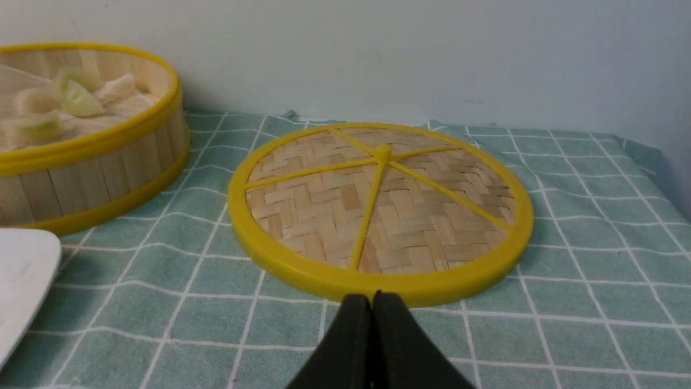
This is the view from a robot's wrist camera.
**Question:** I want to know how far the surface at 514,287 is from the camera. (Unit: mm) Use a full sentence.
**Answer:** The surface at 514,287 sits 358 millimetres from the camera.

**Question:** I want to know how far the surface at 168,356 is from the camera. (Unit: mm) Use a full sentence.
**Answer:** The surface at 168,356 sits 293 millimetres from the camera.

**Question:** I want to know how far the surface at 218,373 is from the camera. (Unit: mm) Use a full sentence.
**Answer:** The surface at 218,373 sits 286 millimetres from the camera.

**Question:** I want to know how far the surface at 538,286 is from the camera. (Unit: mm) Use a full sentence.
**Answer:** The surface at 538,286 sits 359 millimetres from the camera.

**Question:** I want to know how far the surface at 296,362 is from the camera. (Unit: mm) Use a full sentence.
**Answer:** The surface at 296,362 sits 294 millimetres from the camera.

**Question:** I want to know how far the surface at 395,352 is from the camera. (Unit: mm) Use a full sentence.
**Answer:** The surface at 395,352 sits 87 millimetres from the camera.

